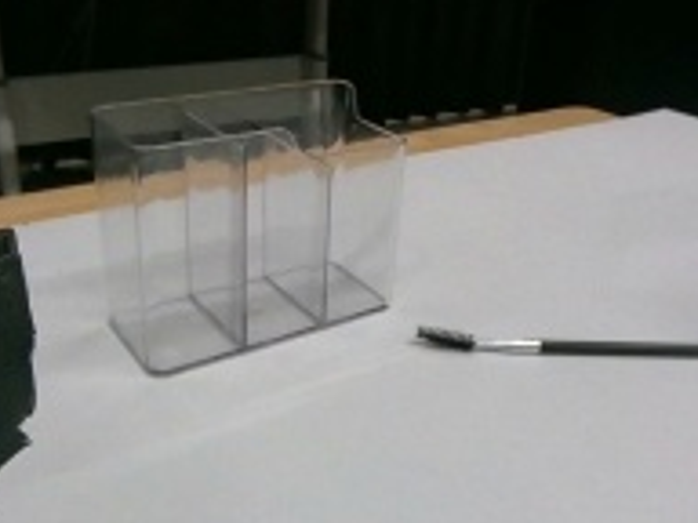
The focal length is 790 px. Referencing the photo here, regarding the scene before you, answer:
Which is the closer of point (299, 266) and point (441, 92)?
point (299, 266)

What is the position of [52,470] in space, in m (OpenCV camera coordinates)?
(-0.105, 0.074, 0.278)

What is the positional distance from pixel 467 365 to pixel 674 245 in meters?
0.204

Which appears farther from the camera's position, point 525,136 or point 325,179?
point 525,136

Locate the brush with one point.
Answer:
(598,346)

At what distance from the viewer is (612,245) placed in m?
0.480

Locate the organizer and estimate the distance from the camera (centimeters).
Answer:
(249, 237), 32.9 centimeters

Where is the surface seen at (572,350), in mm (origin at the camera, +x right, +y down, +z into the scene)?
(103, 41, 366)

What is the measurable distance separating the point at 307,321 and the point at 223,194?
0.269 feet

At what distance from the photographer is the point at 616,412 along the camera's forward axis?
1.078 ft

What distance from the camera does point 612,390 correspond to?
0.343 metres

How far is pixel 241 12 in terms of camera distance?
216.1 cm

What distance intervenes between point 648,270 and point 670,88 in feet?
3.883

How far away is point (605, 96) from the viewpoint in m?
1.622

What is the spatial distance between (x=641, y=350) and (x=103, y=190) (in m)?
0.251

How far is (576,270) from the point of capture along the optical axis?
44.3 cm

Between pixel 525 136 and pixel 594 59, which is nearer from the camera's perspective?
pixel 525 136

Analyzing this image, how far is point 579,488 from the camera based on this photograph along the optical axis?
11.27 inches

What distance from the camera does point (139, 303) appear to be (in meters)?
0.318
